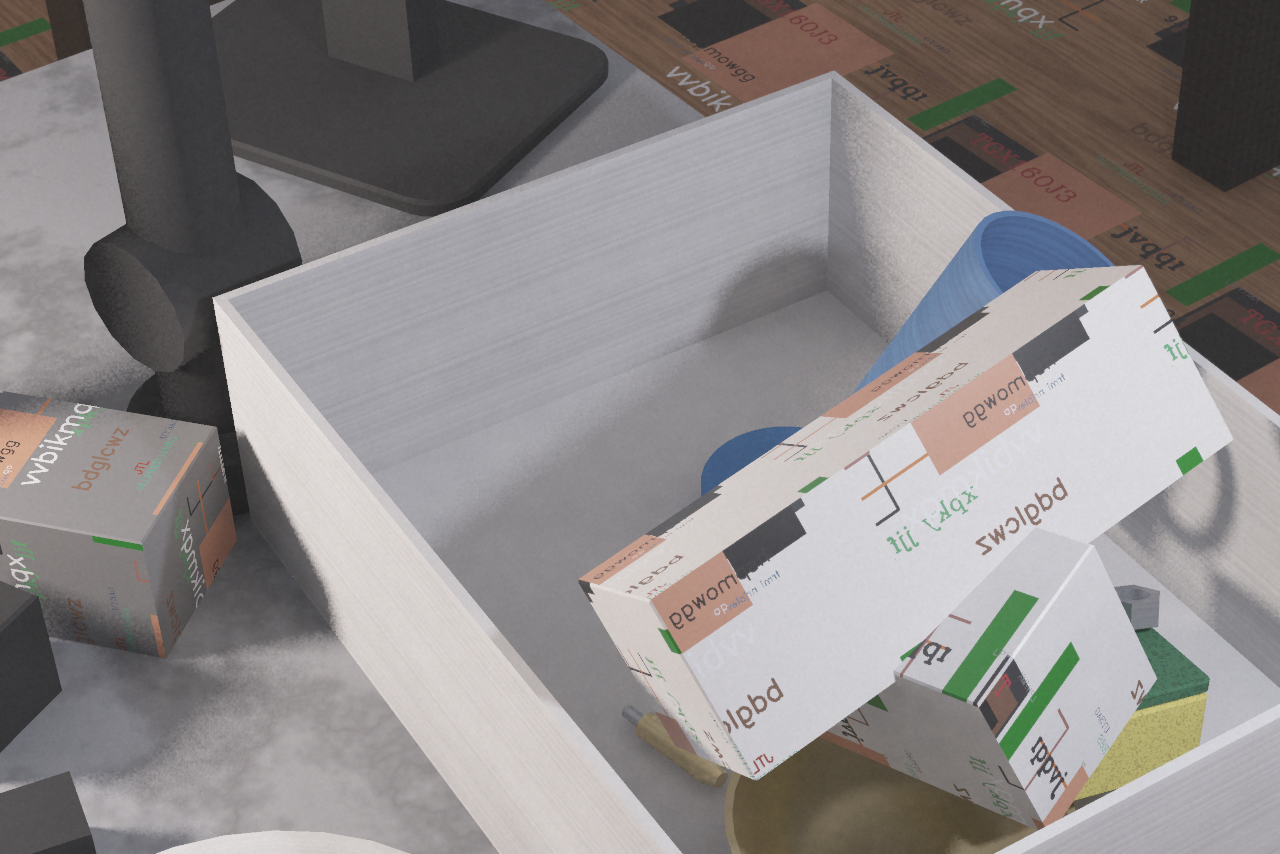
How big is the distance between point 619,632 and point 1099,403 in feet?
0.578

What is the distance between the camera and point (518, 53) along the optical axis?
1349 millimetres

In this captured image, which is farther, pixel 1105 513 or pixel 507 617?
pixel 507 617

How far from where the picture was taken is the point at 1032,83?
8.626 feet

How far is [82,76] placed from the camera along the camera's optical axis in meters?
1.364

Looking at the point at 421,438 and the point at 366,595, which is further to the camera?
the point at 421,438

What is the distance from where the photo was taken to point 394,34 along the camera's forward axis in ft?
4.323

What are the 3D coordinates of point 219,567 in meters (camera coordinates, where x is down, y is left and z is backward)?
(0.059, 0.176, -1.061)

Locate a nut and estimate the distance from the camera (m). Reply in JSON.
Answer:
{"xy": [1140, 605], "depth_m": 0.915}

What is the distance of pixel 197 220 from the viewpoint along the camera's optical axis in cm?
100.6

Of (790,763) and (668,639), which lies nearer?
(668,639)

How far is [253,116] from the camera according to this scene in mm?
1310

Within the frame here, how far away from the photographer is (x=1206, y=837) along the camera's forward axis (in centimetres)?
83.6

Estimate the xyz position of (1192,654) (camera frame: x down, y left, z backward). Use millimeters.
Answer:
(90, -219, -1003)

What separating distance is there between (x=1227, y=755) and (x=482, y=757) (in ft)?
0.871

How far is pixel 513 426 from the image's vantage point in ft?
3.686

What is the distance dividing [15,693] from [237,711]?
8.5 cm

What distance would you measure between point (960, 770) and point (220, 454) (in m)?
0.357
